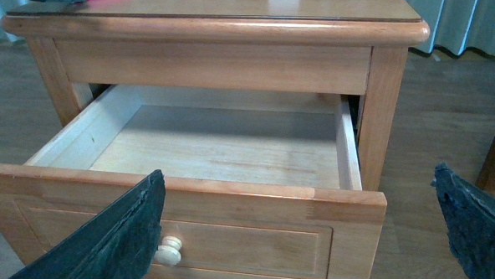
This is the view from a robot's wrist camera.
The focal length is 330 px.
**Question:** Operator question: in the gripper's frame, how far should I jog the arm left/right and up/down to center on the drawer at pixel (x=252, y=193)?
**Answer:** 0.8 inches left; 4.9 inches down

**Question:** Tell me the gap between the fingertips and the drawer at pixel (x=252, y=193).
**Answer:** 6.8 inches

